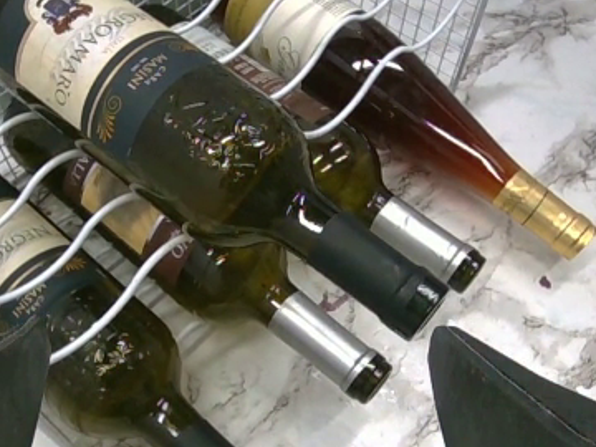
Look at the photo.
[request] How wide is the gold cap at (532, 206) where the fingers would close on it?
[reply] 27 mm
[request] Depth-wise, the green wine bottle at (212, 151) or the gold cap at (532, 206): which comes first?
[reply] The green wine bottle
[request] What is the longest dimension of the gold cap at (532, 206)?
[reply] 62 mm
